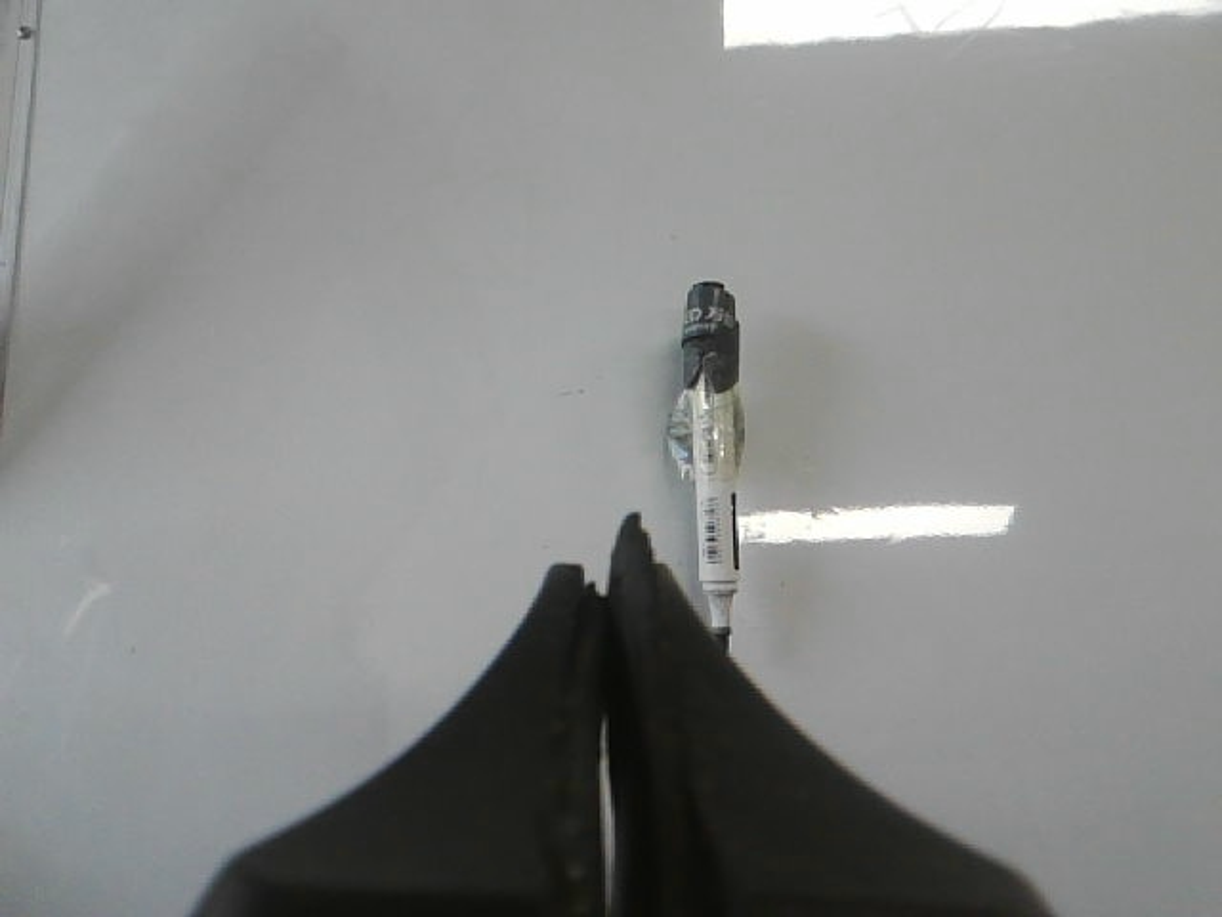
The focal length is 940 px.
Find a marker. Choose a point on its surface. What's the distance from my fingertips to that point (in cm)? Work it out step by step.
Where the fingertips would meet: at (608, 687), depth ≈ 11.6 cm
Marker: at (707, 421), depth ≈ 34.6 cm
Ahead = object depth − fingertip depth = 34.6 − 11.6 = 23.0 cm
Right of the fingertips ≈ 3.5 cm
Down from the fingertips ≈ -3.3 cm
Straight-line distance = √(ahead² + right² + down²) = √(23.0² + 3.5² + (-3.3)²) = 23.5 cm
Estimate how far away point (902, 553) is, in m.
0.361
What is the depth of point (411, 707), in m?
0.353
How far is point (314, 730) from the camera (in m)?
0.352
